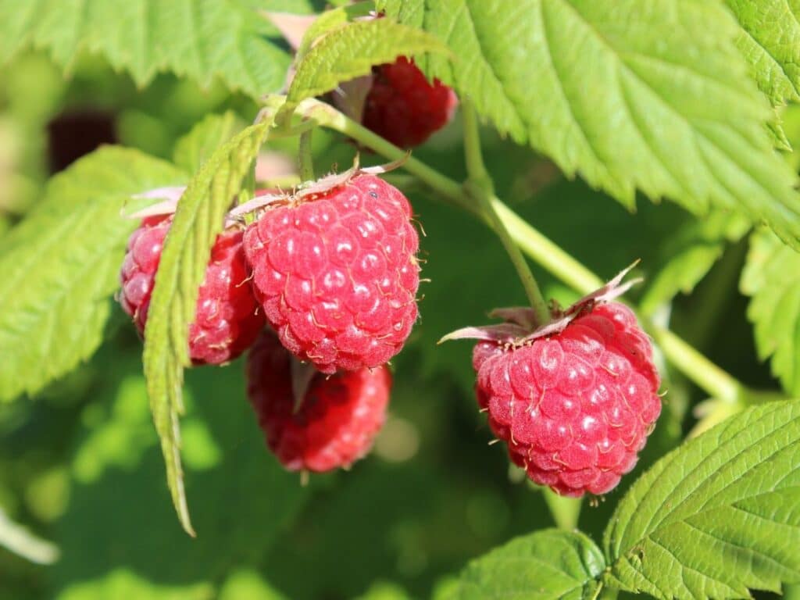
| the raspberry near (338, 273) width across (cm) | 2 |
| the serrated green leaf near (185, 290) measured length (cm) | 4 |
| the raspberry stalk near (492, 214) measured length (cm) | 3 |
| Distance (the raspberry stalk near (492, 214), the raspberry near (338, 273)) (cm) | 3 |
